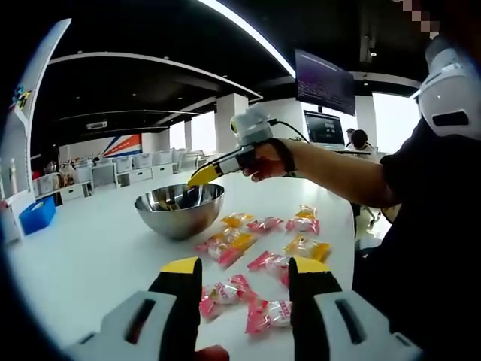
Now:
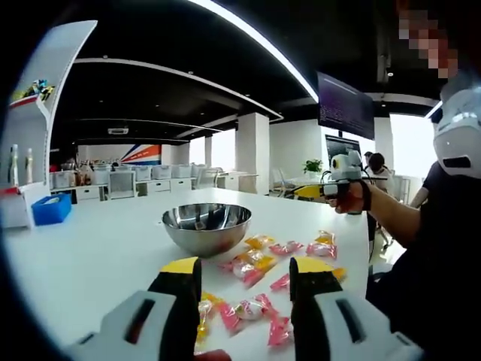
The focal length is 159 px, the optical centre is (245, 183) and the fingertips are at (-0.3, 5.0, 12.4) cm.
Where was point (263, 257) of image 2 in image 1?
[240, 235]
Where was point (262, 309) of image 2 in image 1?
[238, 292]
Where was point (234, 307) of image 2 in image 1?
[209, 291]
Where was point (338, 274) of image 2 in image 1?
[321, 250]
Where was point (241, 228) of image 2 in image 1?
[214, 204]
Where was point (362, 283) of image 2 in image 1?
[349, 260]
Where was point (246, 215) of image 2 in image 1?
[219, 191]
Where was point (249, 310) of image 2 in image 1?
[223, 294]
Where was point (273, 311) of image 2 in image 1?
[250, 294]
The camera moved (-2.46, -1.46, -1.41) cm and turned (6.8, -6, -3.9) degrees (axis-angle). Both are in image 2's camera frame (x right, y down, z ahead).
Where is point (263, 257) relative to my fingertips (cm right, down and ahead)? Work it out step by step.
Same point in image 1: (240, 235)
Lens distortion: too large to triangulate
Depth: about 28.9 cm
Right of the camera: about 3.5 cm
Down from the camera: about 14.7 cm
Offset = (right, down, depth) - fingertips = (3.5, 14.7, 28.9) - (-0.3, 5.0, 12.4) = (3.8, 9.7, 16.5) cm
Between the fingers? no
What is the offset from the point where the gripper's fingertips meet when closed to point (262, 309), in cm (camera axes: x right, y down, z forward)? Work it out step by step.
Same point in image 1: (238, 292)
Lens distortion: too large to triangulate
Depth: about 15.6 cm
Right of the camera: about 2.2 cm
Down from the camera: about 16.2 cm
Offset = (right, down, depth) - fingertips = (2.2, 16.2, 15.6) - (-0.3, 5.0, 12.4) = (2.5, 11.2, 3.2) cm
Between the fingers? no
